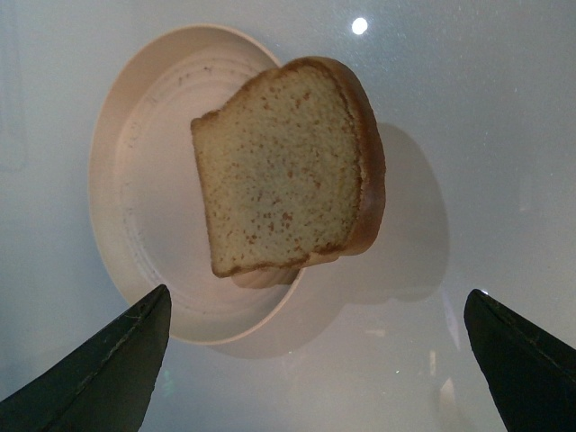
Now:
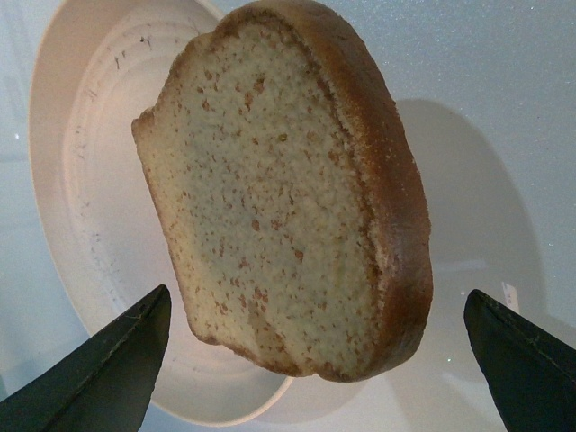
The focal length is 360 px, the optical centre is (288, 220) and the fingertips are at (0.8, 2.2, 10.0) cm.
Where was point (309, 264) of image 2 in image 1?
[324, 187]
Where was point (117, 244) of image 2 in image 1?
[147, 217]
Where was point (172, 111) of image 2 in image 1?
[236, 111]
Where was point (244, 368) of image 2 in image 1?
[248, 305]
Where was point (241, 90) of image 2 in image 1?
[294, 98]
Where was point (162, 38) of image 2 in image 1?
[221, 69]
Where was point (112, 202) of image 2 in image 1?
[151, 182]
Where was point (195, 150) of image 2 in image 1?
[251, 134]
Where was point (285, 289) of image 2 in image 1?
[306, 207]
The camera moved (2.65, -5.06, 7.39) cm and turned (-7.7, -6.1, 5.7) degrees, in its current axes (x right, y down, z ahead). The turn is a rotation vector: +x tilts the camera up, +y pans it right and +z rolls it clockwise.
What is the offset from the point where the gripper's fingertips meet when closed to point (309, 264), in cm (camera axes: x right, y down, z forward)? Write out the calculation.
Match in image 1: (324, 187)
Lens distortion: small
Corrected for the turn = (324, 187) rotated by (7.7, 6.1, -5.7) degrees = (358, 131)
Shift in y = 131 - 264 = -133 px
Pixels from centre = 131 - 220 = -89 px
Depth = (focal length × move down - pixels from centre × move ahead) / shift = (360 × (-5.06) - (-89) × 7.39) / (-133) = (-1821.6 - (-657.71)) / (-133) = -1163.89 / (-133) = 8.8 cm
Right of the camera = (x - centre x) × depth / focal length = (309 - 288) × 8.8 / 360 = 0.5 cm
Down from the camera = (y - centre y) × depth / focal length = (264 - 220) × 8.8 / 360 = 1.1 cm
From the fingertips = (right, down, depth) - fingertips = (0.5, 1.1, 8.8) - (0.8, 2.2, 10.0) = (-0.3, -1.1, -1.2) cm
Between the fingers? maybe
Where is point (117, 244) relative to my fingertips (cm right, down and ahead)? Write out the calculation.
Match in image 1: (147, 217)
Lens distortion: small
Corrected for the turn = (147, 217) rotated by (7.7, 6.1, -5.7) degrees = (187, 181)
Shift in x = 187 - 117 = 70 px
Pixels from centre = 187 - 288 = -101 px
Depth = (focal length × move right - pixels from centre × move ahead) / shift = (360 × 2.65 - (-101) × 7.39) / 70 = (954 - (-746.39)) / 70 = 1700.39 / 70 = 24.3 cm
Right of the camera = (x - centre x) × depth / focal length = (117 - 288) × 24.3 / 360 = -11.5 cm
Down from the camera = (y - centre y) × depth / focal length = (244 - 220) × 24.3 / 360 = 1.6 cm
From the fingertips = (right, down, depth) - fingertips = (-11.5, 1.6, 24.3) - (0.8, 2.2, 10.0) = (-12.3, -0.6, 14.3) cm
Between the fingers? no
